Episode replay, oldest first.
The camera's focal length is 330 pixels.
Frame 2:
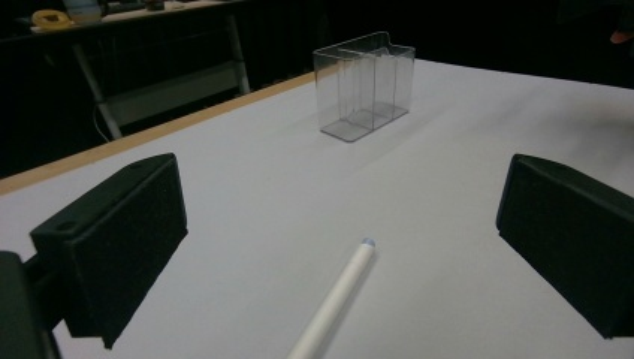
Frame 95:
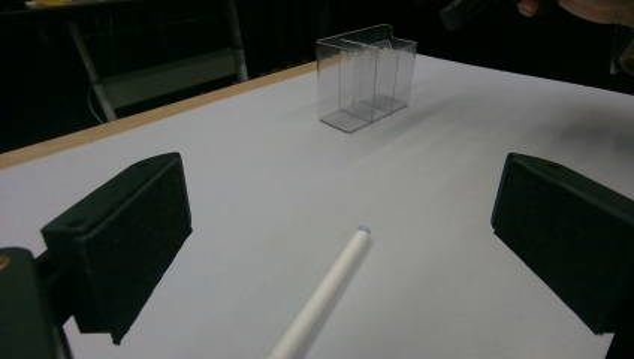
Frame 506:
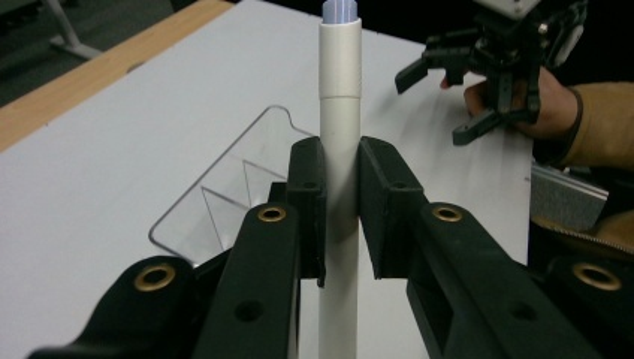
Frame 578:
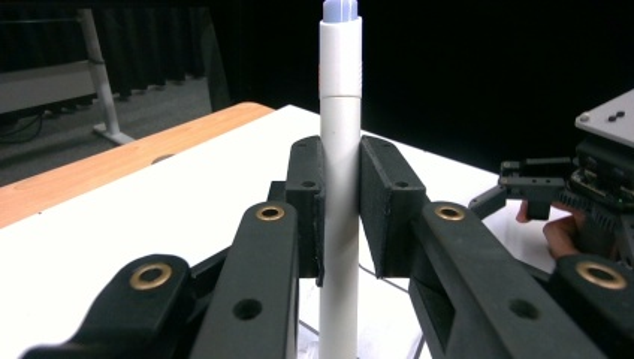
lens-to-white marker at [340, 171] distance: 11 cm
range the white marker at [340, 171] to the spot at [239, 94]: 127 cm
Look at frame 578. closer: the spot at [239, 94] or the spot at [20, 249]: the spot at [20, 249]
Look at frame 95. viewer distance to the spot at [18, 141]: 158 cm
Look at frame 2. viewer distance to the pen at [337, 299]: 21 cm
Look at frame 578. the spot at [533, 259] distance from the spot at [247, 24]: 109 cm
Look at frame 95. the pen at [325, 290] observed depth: 21 cm
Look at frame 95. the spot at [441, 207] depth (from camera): 29 cm
